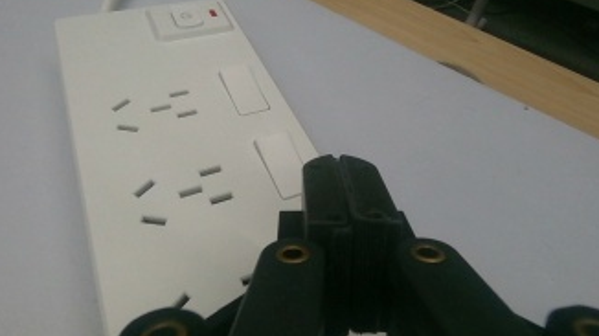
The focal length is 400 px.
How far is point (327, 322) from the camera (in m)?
0.075
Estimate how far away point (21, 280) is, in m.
0.137
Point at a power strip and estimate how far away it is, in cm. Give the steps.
Position in the image: (192, 144)
Edges: (81, 180), (309, 141)
Size in the image = sqrt((309 - 81)**2 + (180 - 141)**2) = 231 px
True size ~ 8.4 cm
Distance from the camera = focal length * true size / size in the image = 400 * 8.4 / 231 = 14.5 cm
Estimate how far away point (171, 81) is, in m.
0.172
